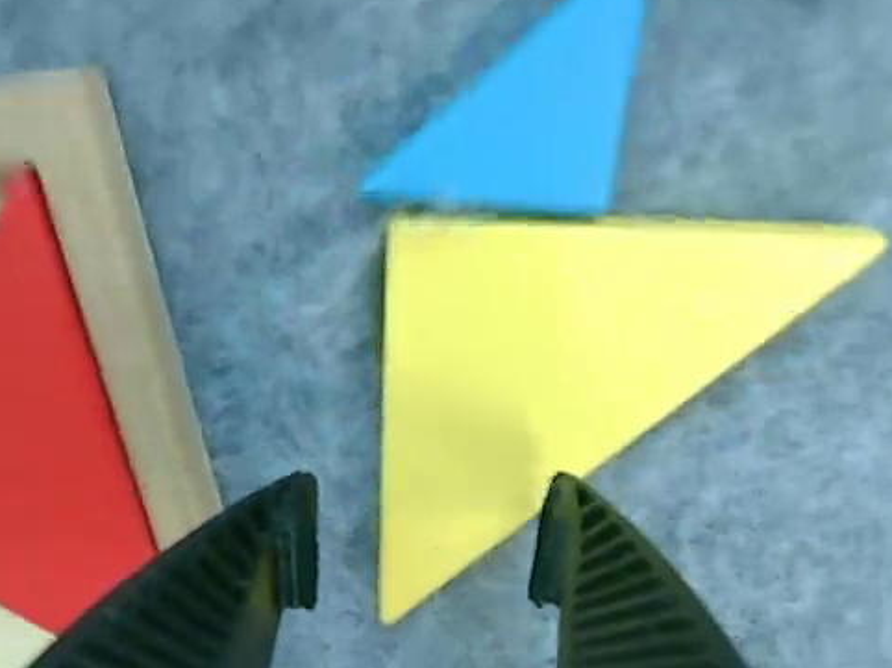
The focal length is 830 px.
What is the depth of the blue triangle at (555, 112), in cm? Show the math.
Real size: about 2.2 cm
Edge pixels: (505, 56), (616, 181)
Apparent size = sqrt((616 - 505)^2 + (181 - 56)^2) = 167 px
Depth = focal length * real size / apparent size = 830 * 2.2 / 167 = 10.9 cm
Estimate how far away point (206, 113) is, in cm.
11.8
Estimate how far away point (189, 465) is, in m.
0.13
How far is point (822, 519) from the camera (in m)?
0.14
